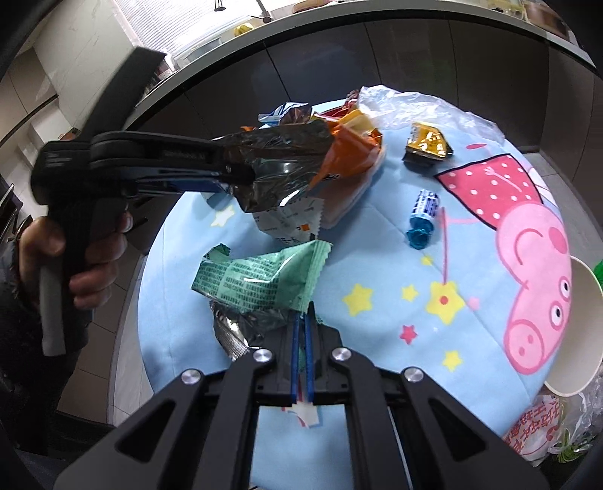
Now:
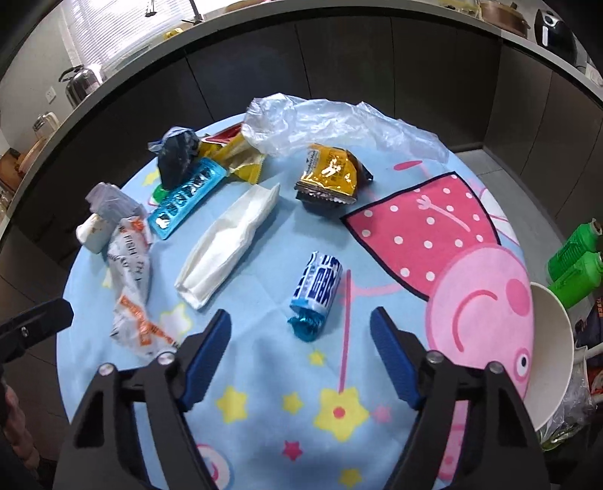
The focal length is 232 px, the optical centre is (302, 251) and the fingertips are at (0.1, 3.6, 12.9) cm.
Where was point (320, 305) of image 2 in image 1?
[432, 218]
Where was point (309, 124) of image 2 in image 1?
[410, 108]
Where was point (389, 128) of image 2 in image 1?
[464, 116]
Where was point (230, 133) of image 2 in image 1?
[334, 113]
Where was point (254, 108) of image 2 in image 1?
[364, 93]
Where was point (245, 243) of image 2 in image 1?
[367, 184]
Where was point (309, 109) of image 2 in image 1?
[406, 99]
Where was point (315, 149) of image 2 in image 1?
[416, 125]
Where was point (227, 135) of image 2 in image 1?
[332, 114]
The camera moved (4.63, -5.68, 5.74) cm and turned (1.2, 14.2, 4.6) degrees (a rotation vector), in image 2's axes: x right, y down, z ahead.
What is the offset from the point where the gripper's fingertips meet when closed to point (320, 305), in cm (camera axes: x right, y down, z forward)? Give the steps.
Same point in image 1: (432, 218)
Lens distortion: too large to triangulate
Estimated depth ≈ 12.3 cm
Right of the camera = (x - centre x) · depth / focal length = (320 - 302) · 12.3 / 232 = 1.0 cm
Down from the camera = (y - centre y) · depth / focal length = (305 - 251) · 12.3 / 232 = 2.9 cm
Offset = (right, down, depth) - fingertips = (1.0, 2.9, 12.3) - (0.1, 3.6, 12.9) = (0.9, -0.7, -0.6) cm
Would closing now pinch that exact spot? yes
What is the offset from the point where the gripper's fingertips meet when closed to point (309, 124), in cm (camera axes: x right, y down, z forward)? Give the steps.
Same point in image 1: (410, 108)
Lens distortion: too large to triangulate
Estimated depth ≈ 16.3 cm
Right of the camera ≈ 0.5 cm
Down from the camera ≈ -9.9 cm
Offset = (right, down, depth) - fingertips = (0.5, -9.9, 16.3) - (0.1, 3.6, 12.9) = (0.4, -13.5, 3.4) cm
Would closing now pinch that exact spot? no
